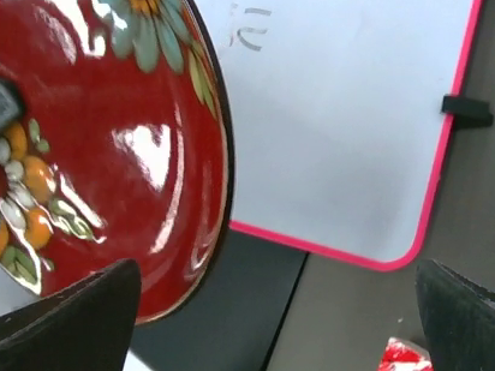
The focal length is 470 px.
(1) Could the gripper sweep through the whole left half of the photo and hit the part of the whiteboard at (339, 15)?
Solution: no
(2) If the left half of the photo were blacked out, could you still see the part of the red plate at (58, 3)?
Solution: no
